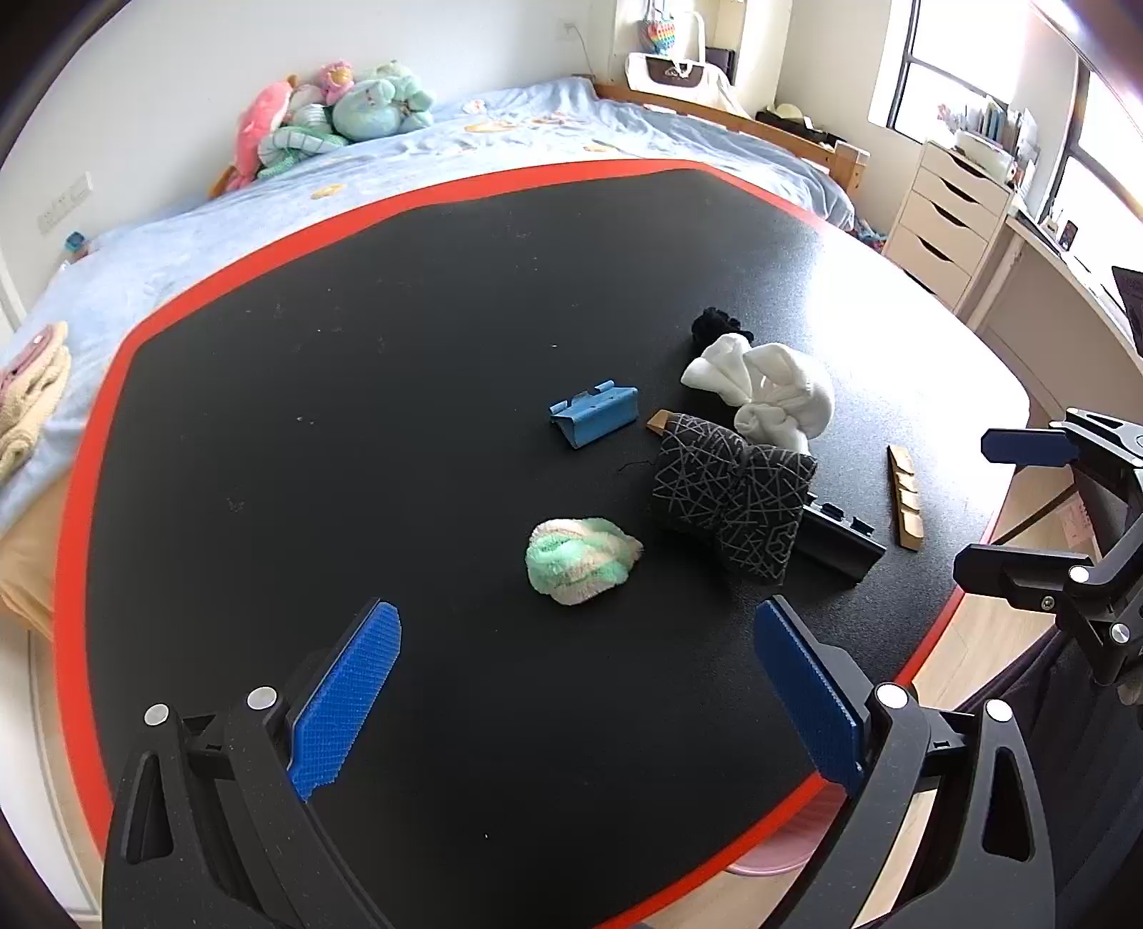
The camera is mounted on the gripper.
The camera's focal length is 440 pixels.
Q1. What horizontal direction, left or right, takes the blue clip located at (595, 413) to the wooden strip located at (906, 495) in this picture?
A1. Right

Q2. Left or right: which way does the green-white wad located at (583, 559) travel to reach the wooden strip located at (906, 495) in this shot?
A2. Right

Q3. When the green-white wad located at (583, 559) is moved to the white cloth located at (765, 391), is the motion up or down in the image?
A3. Up

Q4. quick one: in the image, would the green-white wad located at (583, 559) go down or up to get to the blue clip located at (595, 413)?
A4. Up

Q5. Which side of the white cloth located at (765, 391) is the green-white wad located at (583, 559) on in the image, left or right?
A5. Left

